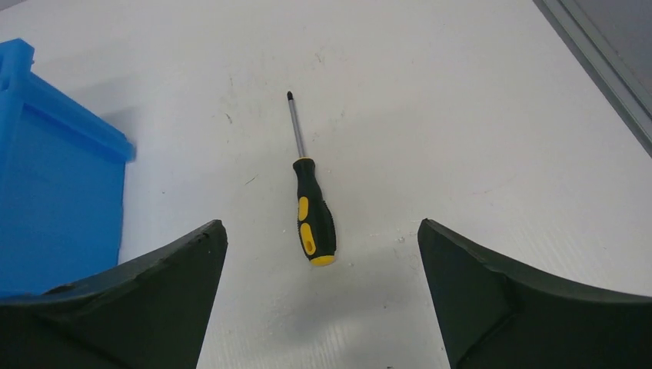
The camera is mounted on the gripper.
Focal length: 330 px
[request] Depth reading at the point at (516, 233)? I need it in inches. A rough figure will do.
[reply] Close to 9 inches.
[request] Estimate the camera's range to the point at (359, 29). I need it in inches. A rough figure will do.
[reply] The camera is 12 inches from the point at (359, 29).
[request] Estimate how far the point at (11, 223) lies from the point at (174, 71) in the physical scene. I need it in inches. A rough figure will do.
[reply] Around 8 inches, point to point.
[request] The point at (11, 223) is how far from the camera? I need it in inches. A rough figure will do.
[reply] Roughly 8 inches.
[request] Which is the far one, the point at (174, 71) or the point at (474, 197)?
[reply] The point at (174, 71), it's more distant.
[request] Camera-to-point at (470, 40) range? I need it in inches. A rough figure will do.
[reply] Looks like 11 inches.
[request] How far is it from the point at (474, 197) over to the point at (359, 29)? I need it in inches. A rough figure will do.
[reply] Approximately 7 inches.
